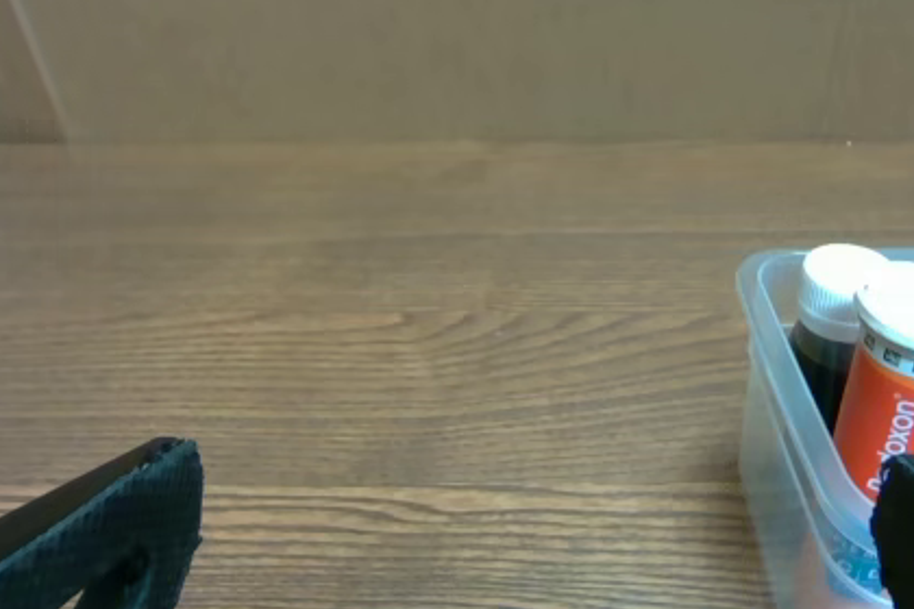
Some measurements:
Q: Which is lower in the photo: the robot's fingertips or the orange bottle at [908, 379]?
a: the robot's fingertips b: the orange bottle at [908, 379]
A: a
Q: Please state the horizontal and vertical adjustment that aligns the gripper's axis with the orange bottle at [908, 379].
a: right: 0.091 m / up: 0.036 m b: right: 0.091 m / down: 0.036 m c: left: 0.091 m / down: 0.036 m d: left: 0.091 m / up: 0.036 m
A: b
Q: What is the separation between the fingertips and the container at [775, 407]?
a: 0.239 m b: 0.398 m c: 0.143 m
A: c
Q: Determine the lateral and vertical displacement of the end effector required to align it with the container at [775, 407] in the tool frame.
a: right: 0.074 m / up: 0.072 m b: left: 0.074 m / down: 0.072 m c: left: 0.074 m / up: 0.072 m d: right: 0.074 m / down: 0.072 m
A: d
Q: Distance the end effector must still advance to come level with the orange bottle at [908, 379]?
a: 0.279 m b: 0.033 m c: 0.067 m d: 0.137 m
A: c
